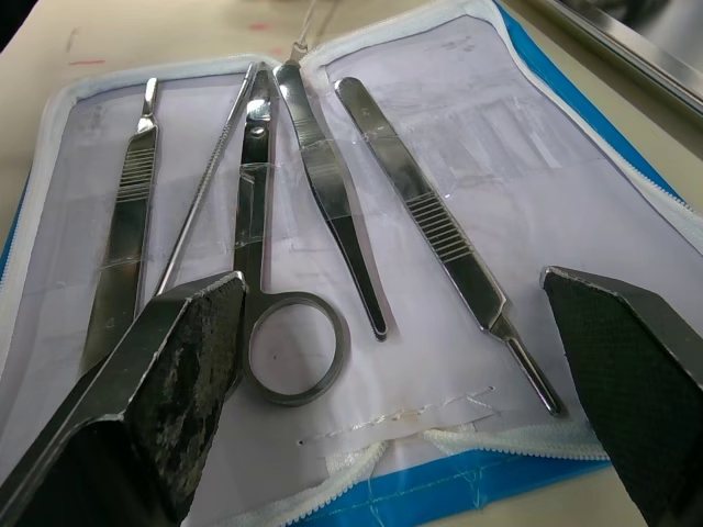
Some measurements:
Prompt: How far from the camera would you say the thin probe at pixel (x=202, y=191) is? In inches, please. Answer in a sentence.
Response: Relative to the camera, the thin probe at pixel (x=202, y=191) sits at a depth of 5.0 inches.

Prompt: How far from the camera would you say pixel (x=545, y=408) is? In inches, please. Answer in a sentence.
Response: Relative to the camera, pixel (x=545, y=408) sits at a depth of 3.4 inches.

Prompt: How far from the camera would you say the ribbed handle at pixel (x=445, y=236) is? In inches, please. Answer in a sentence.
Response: Relative to the camera, the ribbed handle at pixel (x=445, y=236) sits at a depth of 4.3 inches.

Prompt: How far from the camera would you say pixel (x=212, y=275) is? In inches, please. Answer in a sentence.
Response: Relative to the camera, pixel (x=212, y=275) sits at a depth of 4.3 inches.

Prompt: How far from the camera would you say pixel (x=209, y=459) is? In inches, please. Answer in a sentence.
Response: Relative to the camera, pixel (x=209, y=459) sits at a depth of 3.3 inches.

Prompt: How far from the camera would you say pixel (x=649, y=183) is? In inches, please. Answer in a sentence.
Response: Relative to the camera, pixel (x=649, y=183) sits at a depth of 4.5 inches.

